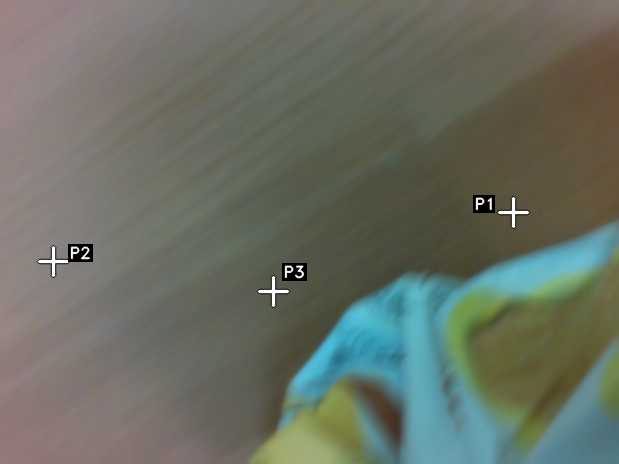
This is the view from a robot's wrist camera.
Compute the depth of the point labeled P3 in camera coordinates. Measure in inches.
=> 5 inches.
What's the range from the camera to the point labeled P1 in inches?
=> 5 inches.
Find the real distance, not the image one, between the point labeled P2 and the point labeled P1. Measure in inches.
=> 3 inches.
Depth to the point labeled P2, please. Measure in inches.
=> 5 inches.
